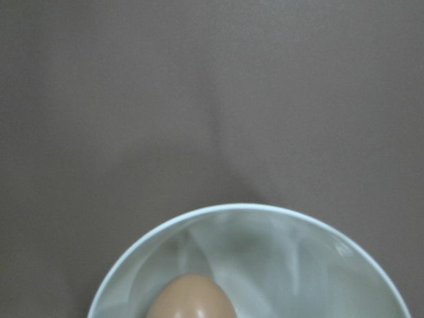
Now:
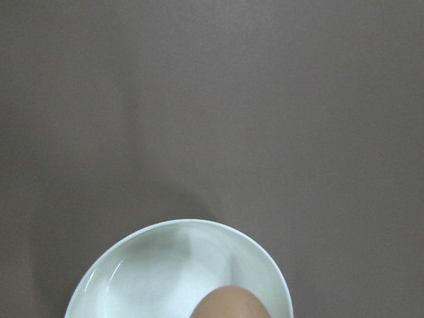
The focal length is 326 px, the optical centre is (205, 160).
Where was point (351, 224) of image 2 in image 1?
out of view
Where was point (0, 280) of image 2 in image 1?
[22, 243]
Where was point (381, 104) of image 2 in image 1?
out of view
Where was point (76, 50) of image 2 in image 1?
out of view
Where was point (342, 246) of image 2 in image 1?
out of view
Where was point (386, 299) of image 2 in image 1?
out of view
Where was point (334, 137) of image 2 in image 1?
out of view
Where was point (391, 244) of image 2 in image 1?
out of view
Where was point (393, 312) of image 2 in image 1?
out of view
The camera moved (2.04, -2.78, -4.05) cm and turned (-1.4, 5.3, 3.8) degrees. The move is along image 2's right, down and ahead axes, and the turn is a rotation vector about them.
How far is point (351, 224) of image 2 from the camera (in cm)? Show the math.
In image 1: out of view, so can't triangulate
Estimated depth ≈ 24.3 cm
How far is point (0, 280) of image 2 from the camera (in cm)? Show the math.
In image 1: (22, 243)
Lens distortion: small
Corrected for the turn = (22, 243) rotated by (1.4, -5.3, -3.8) degrees = (-12, 253)
Shift in y = 253 − 280 = -27 px
Pixels from centre = 253 − 160 = 93 px
Depth = (focal length × move down − pixels from centre × move ahead) ÷ shift = (326 × (-2.78) − 93 × (-4.05)) ÷ (-27) = (-906.28 − (-376.65)) ÷ (-27) = -529.63 ÷ (-27) = 19.6 cm
